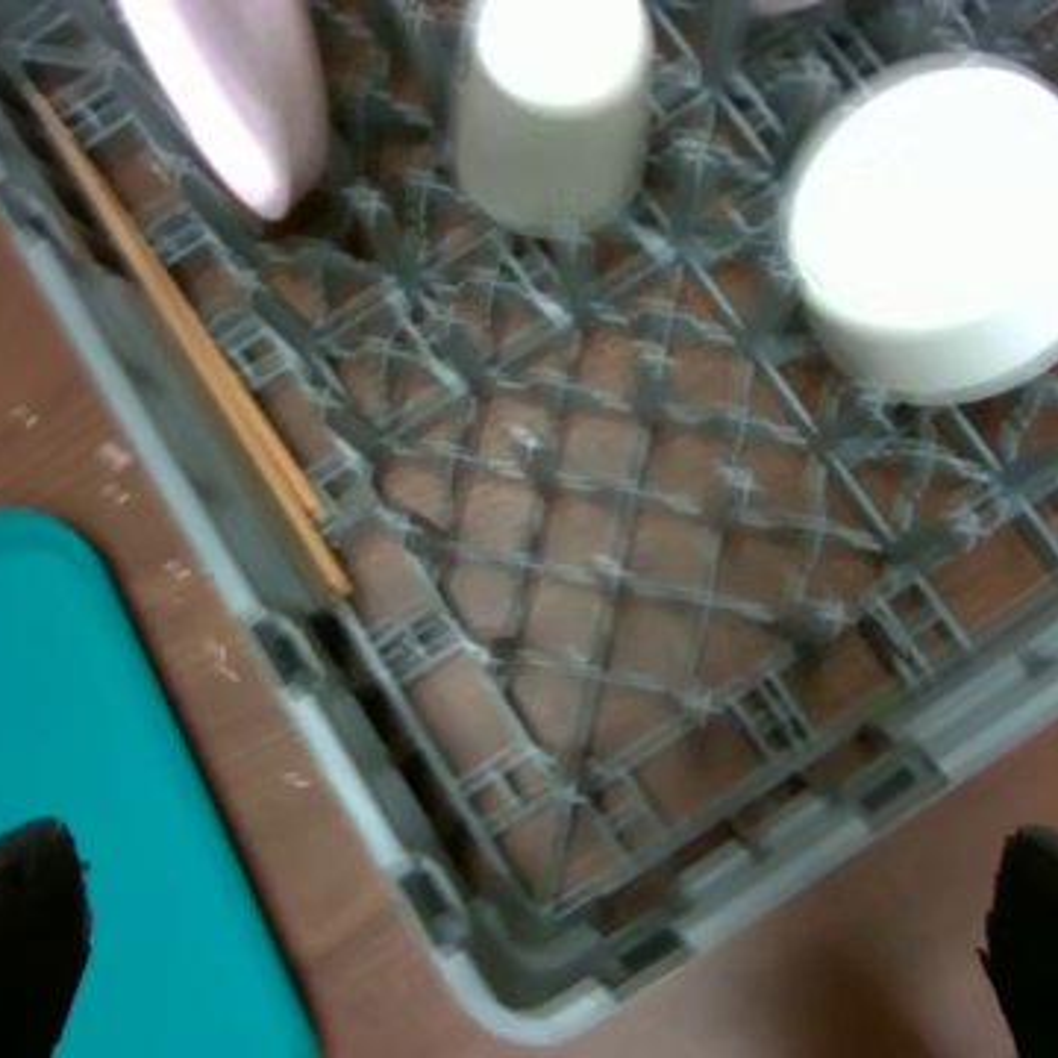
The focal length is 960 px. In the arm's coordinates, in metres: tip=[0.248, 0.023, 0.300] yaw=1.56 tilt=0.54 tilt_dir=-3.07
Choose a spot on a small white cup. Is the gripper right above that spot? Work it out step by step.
Small white cup: at (959, 236)
Going straight down, the gripper lands at: (572, 687)
Error right in the image ≈ 0.128 m
Error up in the image ≈ 0.152 m
Image right, in the arm's axes = (cos(yaw), sin(yaw)) = (cos(1.56), sin(1.56)) = (0.011, 1.000)
Image up, in the arm's axes = (-sin(yaw), cos(yaw)) = (-1.000, 0.011)
Move = error right × image right + error up × image up = 0.128 × (0.011, 1.000) + 0.152 × (-1.000, 0.011) = (-0.151, 0.130) m
Target = tip + move = (0.248, 0.023) + (-0.151, 0.130) = (0.097, 0.153) m
Length of the move = √((-0.151)² + 0.130²) = 0.199 m
Lined up (within 0.02 m)? 0.199 ≥ 0.02, so no
